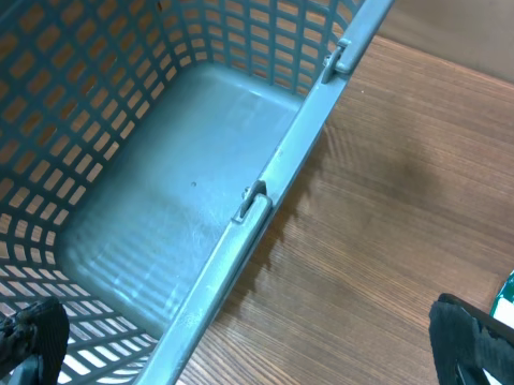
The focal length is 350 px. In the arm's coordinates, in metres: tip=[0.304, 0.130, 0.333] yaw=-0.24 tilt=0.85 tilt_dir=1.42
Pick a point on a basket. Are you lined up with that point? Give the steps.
Basket: at (116, 117)
Where the gripper would land if it went straight down: (278, 330)
Offset right in the image ≈ -0.201 m
Offset up in the image ≈ 0.254 m
Image right, in the arm's axes = (cos(yaw), sin(yaw)) = (cos(-0.24), sin(-0.24)) = (0.971, -0.238)
Image up, in the arm's axes = (-sin(yaw), cos(yaw)) = (0.238, 0.971)
Move = offset right × image right + offset up × image up = -0.201 × (0.971, -0.238) + 0.254 × (0.238, 0.971) = (-0.135, 0.294) m
New position = tip + move = (0.304, 0.130) + (-0.135, 0.294) = (0.169, 0.424) m
Length of the move = √((-0.135)² + 0.294²) = 0.324 m
Lined up (within 0.02 m)? 0.324 ≥ 0.02, so no
